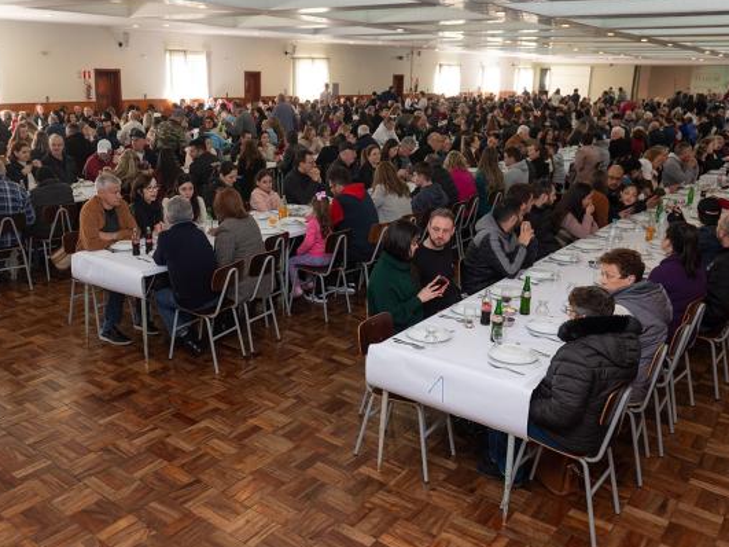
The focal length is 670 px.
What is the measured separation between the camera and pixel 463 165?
7561 mm

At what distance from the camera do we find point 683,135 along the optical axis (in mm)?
13339

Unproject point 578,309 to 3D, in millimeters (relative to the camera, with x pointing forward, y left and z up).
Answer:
(2996, -932, -158)

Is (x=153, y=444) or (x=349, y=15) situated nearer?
(x=153, y=444)

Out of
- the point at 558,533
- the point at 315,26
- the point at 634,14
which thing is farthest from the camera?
the point at 315,26

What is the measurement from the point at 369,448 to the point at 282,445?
51 cm

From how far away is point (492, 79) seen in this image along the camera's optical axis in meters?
37.2

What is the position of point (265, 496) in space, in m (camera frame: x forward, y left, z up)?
(3.43, 0.51, -1.14)

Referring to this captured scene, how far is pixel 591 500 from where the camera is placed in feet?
10.4

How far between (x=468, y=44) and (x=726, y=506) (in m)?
19.5

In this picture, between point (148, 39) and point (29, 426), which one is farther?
point (148, 39)

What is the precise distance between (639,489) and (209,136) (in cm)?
782

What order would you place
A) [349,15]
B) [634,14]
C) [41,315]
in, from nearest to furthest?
[41,315], [634,14], [349,15]

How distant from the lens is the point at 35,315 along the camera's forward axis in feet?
18.9

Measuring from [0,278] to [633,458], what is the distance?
598 cm

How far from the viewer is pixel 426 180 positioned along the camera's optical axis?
6690mm

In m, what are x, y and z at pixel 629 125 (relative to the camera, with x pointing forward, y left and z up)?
(14.61, -5.63, 3.15)

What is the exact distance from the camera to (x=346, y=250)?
5943 mm

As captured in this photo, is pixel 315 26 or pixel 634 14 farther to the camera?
pixel 315 26

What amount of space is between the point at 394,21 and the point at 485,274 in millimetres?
9233

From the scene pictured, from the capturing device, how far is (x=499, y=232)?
14.7ft

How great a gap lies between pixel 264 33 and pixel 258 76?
445cm

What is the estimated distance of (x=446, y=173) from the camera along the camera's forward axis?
7195 mm
